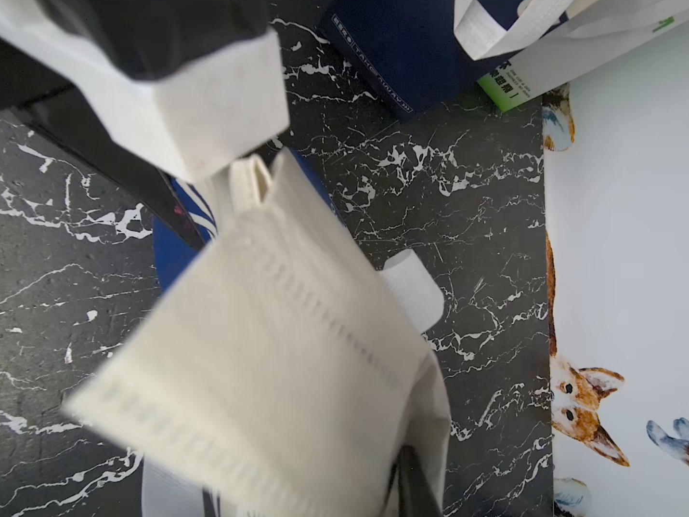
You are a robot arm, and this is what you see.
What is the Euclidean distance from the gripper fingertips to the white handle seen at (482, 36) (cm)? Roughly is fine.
24 centimeters.
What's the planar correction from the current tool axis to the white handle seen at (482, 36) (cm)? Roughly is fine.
Right 6 centimeters, up 13 centimeters.
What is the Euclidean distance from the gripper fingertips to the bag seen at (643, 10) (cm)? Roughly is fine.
37 centimeters.
